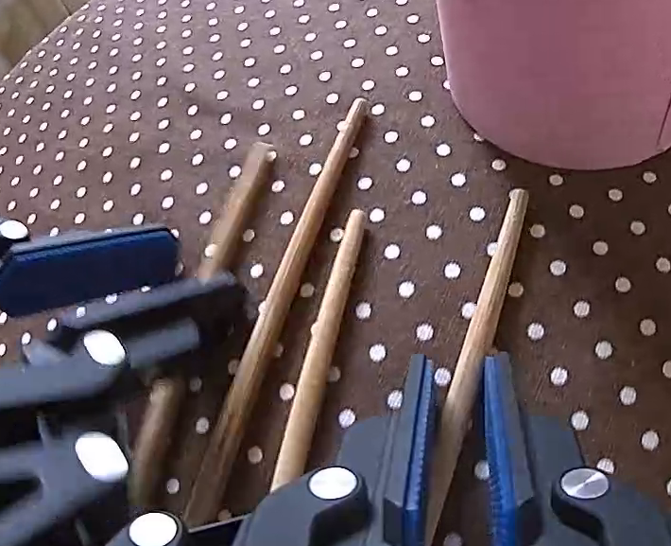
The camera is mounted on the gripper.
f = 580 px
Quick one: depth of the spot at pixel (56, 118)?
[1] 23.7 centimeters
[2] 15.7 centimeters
[1]
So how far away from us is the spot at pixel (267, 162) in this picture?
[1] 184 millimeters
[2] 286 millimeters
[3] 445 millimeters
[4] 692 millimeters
[1]
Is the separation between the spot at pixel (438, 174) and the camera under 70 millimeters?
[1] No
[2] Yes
[1]
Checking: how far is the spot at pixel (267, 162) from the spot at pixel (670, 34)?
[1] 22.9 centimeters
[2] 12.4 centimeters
[2]
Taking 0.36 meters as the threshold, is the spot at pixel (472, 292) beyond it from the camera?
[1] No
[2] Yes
[1]
